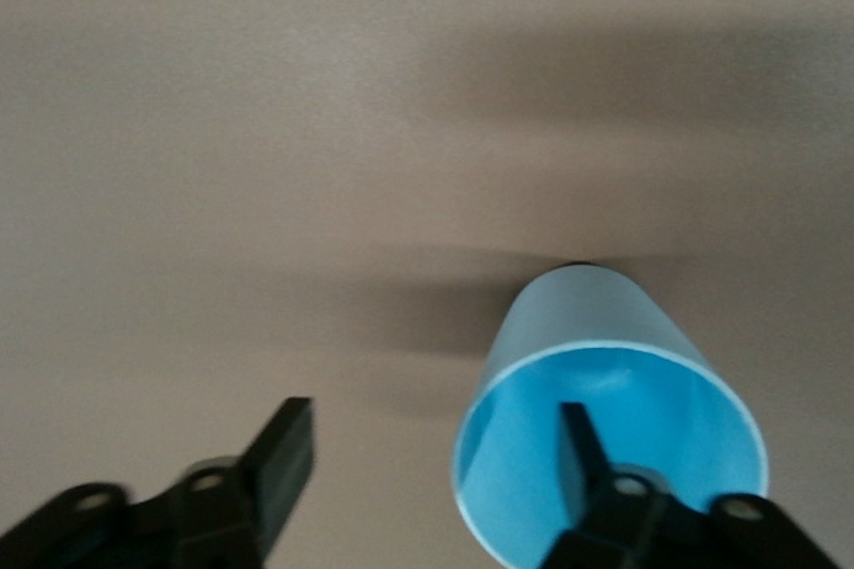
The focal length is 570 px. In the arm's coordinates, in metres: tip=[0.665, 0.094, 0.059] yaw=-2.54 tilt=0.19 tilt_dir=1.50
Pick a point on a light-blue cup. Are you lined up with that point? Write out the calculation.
Light-blue cup: at (584, 336)
Spot straight below the gripper: (463, 344)
Offset right in the picture: about 0.041 m
Offset up in the picture: about 0.041 m
Picture right, in the arm's axes = (cos(yaw), sin(yaw)) = (cos(-2.54), sin(-2.54)) = (-0.824, -0.566)
Picture up, in the arm's axes = (-sin(yaw), cos(yaw)) = (0.566, -0.824)
Move = offset right * picture right + offset up * picture up = 0.041 * (-0.824, -0.566) + 0.041 * (0.566, -0.824) = (-0.011, -0.057) m
New position = tip + move = (0.665, 0.094) + (-0.011, -0.057) = (0.654, 0.037) m
Length of the move = sqrt((-0.011)^2 + (-0.057)^2) = 0.058 m
Lined up (within 0.02 m)? 0.058 >= 0.02, so no
